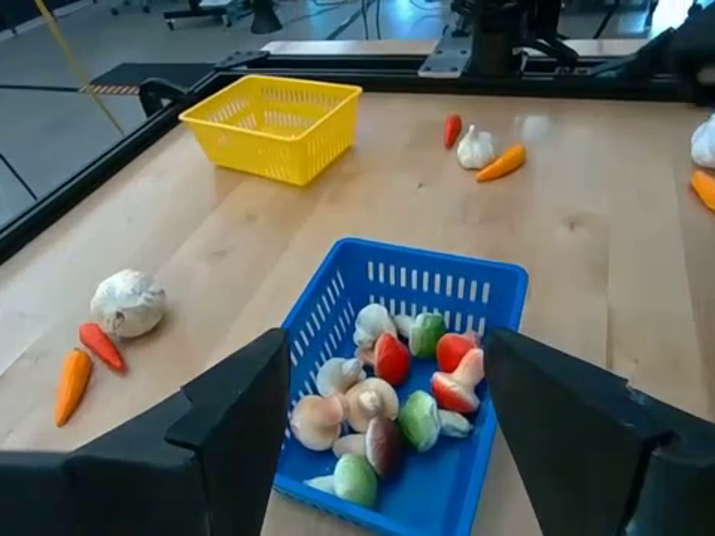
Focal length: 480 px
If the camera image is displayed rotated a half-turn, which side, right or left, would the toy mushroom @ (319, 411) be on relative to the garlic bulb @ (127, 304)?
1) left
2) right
1)
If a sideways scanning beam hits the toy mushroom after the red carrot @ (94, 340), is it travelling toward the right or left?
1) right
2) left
1)
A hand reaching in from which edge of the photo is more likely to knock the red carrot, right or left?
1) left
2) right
1)
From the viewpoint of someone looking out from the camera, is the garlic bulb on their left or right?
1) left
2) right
1)
